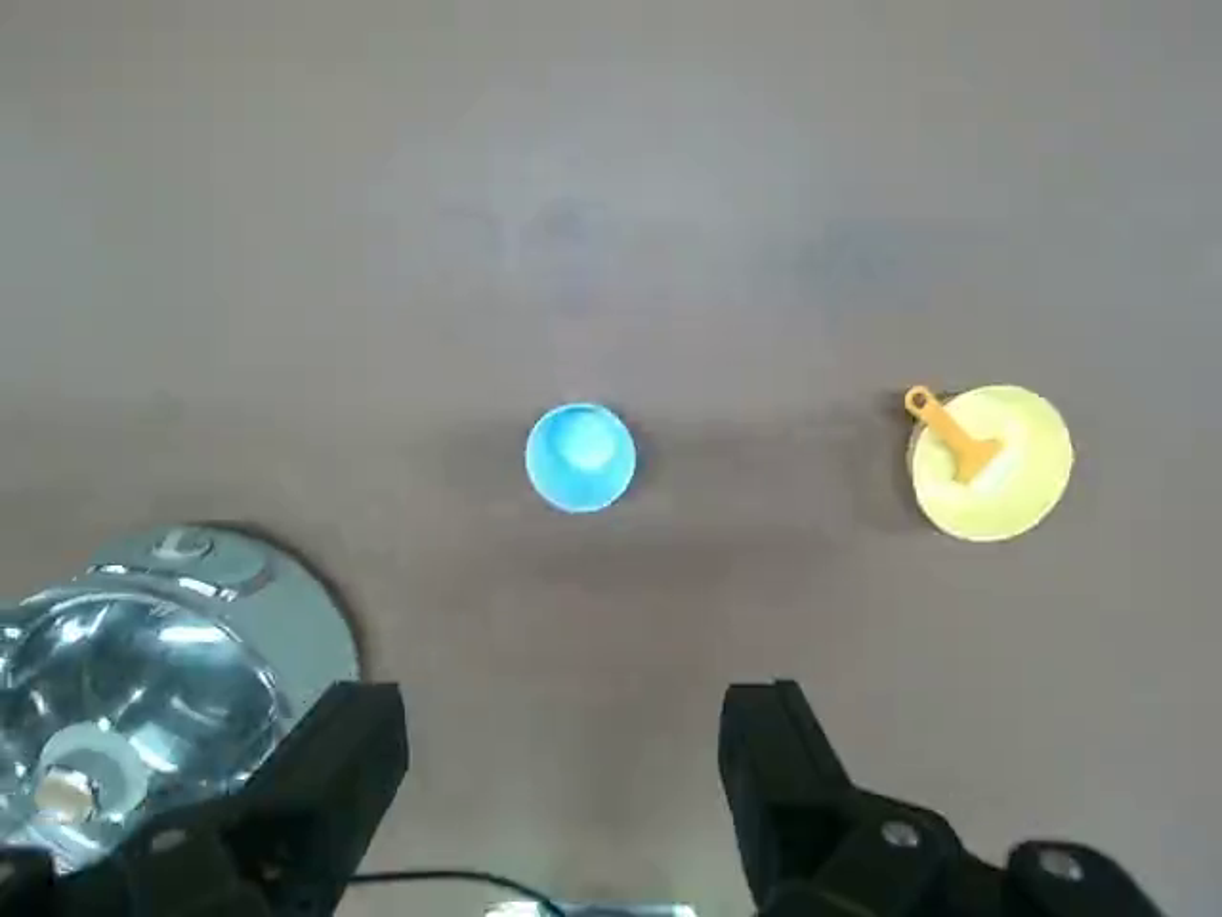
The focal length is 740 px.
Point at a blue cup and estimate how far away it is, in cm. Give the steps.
Location: (579, 447)
Opposite edges: (526, 458), (634, 458)
Span in the image = 634 − 526 = 108 px
Real span ≈ 8.2 cm
Depth = focal length × real span / span in the image = 740 × 8.2 / 108 = 56.2 cm
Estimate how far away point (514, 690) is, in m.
0.651
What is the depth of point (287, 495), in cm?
61.6
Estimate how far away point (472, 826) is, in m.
0.684
